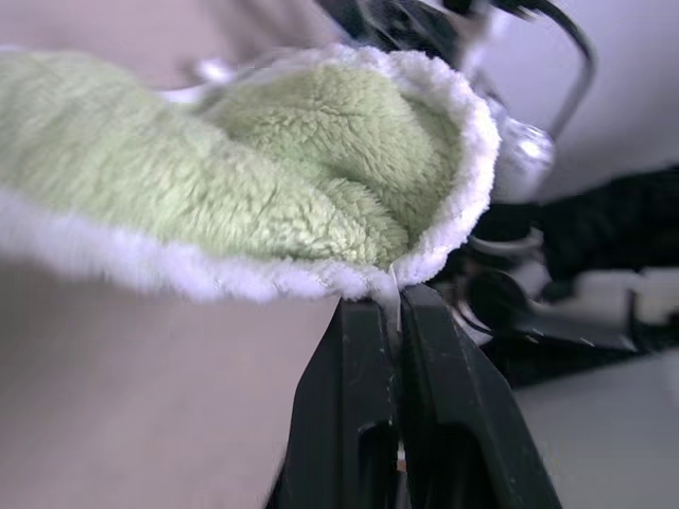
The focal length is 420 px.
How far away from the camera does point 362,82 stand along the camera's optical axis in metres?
0.10

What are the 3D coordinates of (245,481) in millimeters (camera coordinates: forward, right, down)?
(210, -47, 114)

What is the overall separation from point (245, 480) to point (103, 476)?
7.7 centimetres

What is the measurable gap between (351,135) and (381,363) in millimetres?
55

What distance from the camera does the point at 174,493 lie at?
0.581ft

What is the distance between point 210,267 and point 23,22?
0.603ft

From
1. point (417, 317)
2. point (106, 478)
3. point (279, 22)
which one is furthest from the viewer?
point (279, 22)

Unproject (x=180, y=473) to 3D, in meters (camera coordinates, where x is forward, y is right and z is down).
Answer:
(0.182, -0.069, 0.095)

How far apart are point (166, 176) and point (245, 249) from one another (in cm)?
1.9

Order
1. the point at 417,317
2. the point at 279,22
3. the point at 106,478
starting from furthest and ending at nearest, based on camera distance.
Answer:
the point at 279,22 → the point at 106,478 → the point at 417,317

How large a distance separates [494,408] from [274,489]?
20.1 cm

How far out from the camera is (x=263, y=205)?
0.267 feet

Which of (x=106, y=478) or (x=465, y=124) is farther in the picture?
(x=106, y=478)

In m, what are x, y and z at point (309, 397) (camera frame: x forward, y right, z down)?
(0.064, -0.005, 0.021)

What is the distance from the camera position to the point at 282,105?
4.16 inches

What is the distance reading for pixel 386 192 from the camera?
98 millimetres

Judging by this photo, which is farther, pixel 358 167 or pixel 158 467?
pixel 158 467

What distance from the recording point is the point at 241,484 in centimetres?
20.8

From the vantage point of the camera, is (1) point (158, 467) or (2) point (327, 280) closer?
(2) point (327, 280)

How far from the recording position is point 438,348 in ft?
0.22

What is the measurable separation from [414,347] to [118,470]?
0.482 ft

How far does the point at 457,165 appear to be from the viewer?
3.80 inches

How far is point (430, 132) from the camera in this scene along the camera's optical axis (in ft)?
0.33
